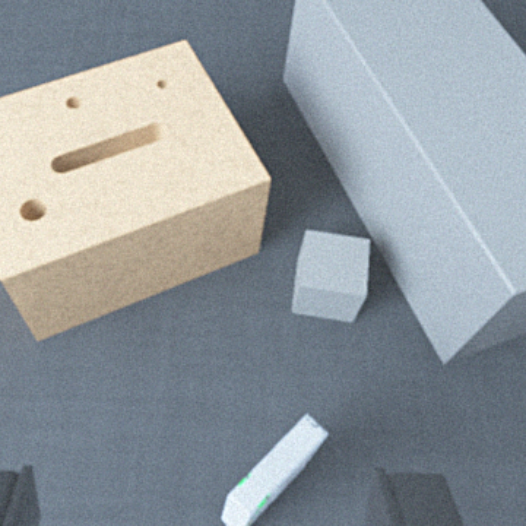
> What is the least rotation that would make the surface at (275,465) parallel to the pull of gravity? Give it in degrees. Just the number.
89
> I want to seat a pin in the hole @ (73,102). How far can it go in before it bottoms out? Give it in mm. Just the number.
6
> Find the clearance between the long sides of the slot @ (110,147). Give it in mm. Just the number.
9
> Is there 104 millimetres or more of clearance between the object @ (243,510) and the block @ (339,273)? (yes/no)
no
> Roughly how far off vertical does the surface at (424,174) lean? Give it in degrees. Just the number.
1
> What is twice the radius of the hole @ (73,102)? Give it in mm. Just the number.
6
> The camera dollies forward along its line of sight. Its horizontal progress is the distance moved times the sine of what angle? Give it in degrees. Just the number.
29
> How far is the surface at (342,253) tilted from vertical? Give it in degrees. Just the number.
90
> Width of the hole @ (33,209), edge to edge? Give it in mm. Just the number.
9
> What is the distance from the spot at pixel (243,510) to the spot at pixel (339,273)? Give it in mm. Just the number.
100
